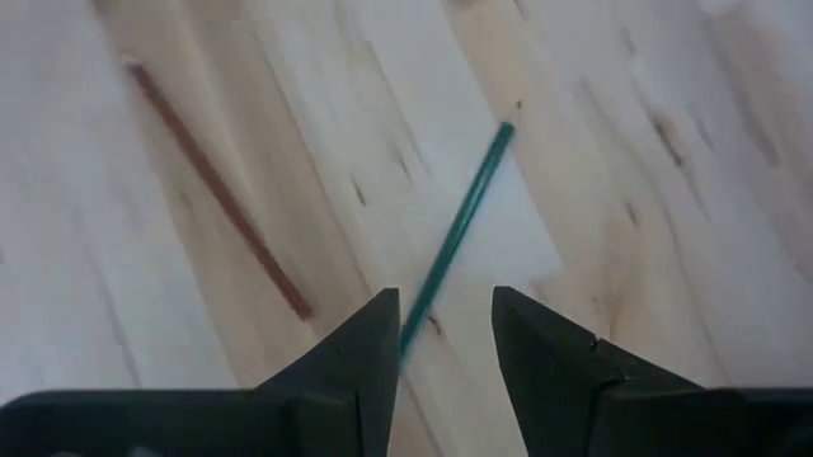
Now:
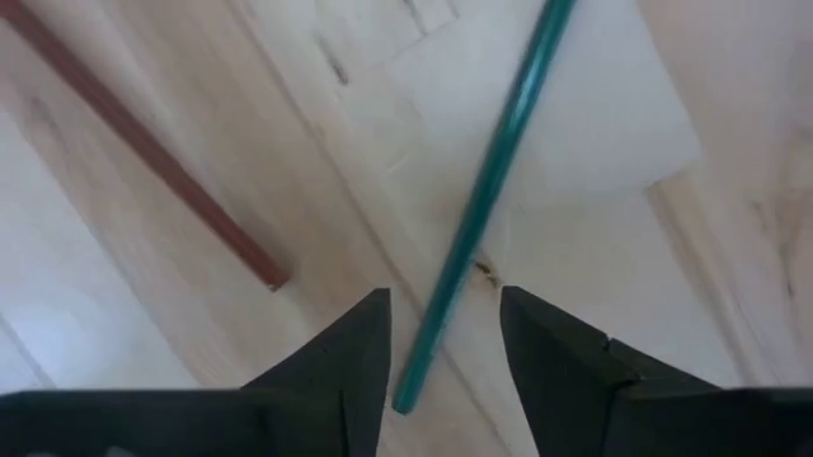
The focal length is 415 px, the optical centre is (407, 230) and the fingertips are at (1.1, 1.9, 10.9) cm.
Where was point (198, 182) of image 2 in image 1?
[267, 247]
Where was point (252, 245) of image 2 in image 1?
[291, 286]
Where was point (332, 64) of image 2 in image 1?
[357, 191]
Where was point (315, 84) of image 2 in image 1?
[347, 202]
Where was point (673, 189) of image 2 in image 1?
[546, 285]
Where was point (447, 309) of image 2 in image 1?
[409, 345]
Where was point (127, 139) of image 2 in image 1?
[230, 217]
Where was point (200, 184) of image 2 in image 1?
[268, 250]
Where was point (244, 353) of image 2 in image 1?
[276, 365]
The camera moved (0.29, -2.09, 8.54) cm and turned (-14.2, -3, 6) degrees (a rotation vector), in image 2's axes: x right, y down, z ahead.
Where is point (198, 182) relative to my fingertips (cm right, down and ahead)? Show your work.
In image 1: (267, 247)
Lens distortion: small
Corrected for the turn = (267, 247) rotated by (14.2, 3, -6) degrees = (286, 157)
Disparity in x = 286 - 198 = 88 px
Pixels from centre = 286 - 407 = -121 px
Depth = (focal length · move right - pixels from centre · move ahead) / disparity = (415 · 0.29 - (-121) · 8.54) / 88 = (120.35 - (-1033.34)) / 88 = 1153.69 / 88 = 13.1 cm
Right of the camera = (x - centre x) · depth / focal length = (198 - 407) · 13.1 / 415 = -6.6 cm
Down from the camera = (y - centre y) · depth / focal length = (182 - 230) · 13.1 / 415 = -1.5 cm
Offset = (right, down, depth) - fingertips = (-6.6, -1.5, 13.1) - (1.1, 1.9, 10.9) = (-7.7, -3.4, 2.2) cm
Between the fingers? no
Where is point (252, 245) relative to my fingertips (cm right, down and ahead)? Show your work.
In image 1: (291, 286)
Lens distortion: small
Corrected for the turn = (291, 286) rotated by (14.2, 3, -6) degrees = (316, 193)
Disparity in x = 316 - 252 = 64 px
Pixels from centre = 316 - 407 = -91 px
Depth = (focal length · move right - pixels from centre · move ahead) / disparity = (415 · 0.29 - (-91) · 8.54) / 64 = (120.35 - (-777.14)) / 64 = 897.49 / 64 = 14.0 cm
Right of the camera = (x - centre x) · depth / focal length = (252 - 407) · 14.0 / 415 = -5.2 cm
Down from the camera = (y - centre y) · depth / focal length = (245 - 230) · 14.0 / 415 = 0.5 cm
Offset = (right, down, depth) - fingertips = (-5.2, 0.5, 14.0) - (1.1, 1.9, 10.9) = (-6.3, -1.4, 3.1) cm
Between the fingers? no
